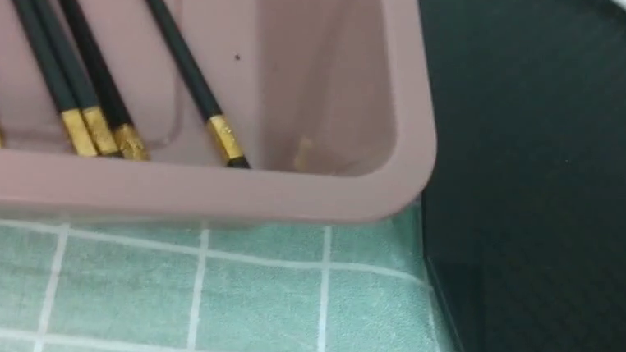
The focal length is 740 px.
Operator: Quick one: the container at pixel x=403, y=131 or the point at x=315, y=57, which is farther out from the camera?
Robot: the point at x=315, y=57
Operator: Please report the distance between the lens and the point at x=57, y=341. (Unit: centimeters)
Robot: 24.6cm
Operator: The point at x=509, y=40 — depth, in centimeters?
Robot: 37.9cm
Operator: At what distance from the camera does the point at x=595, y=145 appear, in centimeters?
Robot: 36.7cm
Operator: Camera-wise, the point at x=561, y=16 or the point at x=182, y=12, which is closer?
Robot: the point at x=182, y=12
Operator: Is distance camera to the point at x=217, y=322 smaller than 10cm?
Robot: no
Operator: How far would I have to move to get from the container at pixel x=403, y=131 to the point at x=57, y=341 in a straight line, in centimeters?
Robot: 12.9cm
